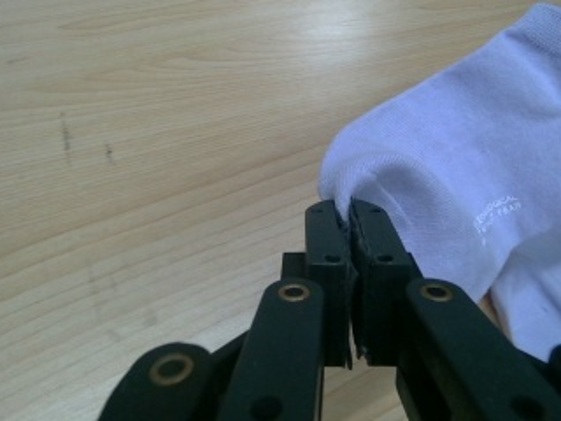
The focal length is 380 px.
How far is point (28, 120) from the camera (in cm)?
22.0
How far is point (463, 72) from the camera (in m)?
0.151
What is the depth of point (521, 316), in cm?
19.5
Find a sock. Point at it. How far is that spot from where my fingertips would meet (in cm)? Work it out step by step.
Where the fingertips would meet: pixel (335, 236), depth ≈ 11.4 cm
Sock: pixel (521, 142), depth ≈ 15.1 cm
Ahead = object depth - fingertip depth = 15.1 - 11.4 = 3.7 cm
Right of the fingertips ≈ 7.8 cm
Down from the fingertips ≈ -3.5 cm
Distance = √(ahead² + right² + down²) = √(3.7² + 7.8² + (-3.5)²) = 9.3 cm
